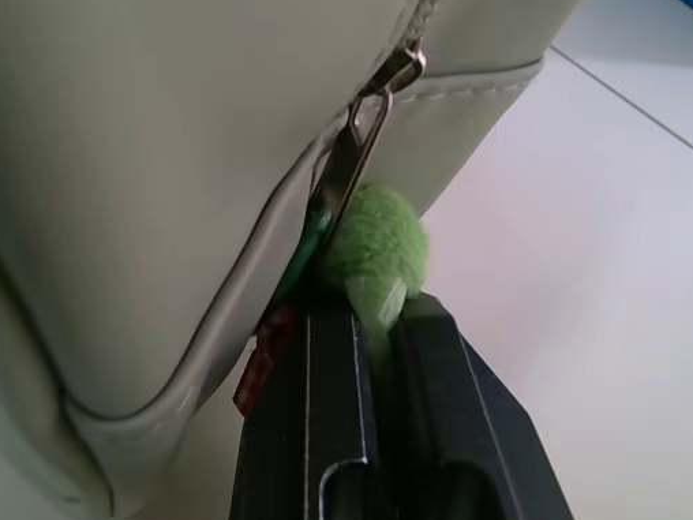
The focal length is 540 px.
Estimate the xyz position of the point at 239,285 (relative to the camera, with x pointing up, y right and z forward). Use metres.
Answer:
(-0.003, -0.013, 0.066)

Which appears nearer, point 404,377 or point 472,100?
point 404,377

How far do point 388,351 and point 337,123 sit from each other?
0.03 meters

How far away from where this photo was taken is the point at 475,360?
0.225 ft

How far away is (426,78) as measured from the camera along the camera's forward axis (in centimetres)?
7.8

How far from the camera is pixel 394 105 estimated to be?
7.6cm

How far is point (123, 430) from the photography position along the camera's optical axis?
0.06m

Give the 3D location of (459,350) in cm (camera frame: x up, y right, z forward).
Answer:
(-1.1, 1.4, 6.8)

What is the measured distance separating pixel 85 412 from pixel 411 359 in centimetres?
3.9

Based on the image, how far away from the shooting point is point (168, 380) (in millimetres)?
63

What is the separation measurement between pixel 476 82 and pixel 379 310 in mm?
41

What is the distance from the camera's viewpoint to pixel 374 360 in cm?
7.0

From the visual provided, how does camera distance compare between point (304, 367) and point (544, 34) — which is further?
point (544, 34)

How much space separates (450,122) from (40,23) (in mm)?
65

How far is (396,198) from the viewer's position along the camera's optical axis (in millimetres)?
84

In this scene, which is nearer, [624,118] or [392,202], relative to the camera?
[392,202]

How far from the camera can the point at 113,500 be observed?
75mm

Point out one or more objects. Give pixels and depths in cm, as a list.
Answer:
- green plush keychain (378, 242): 7.8 cm
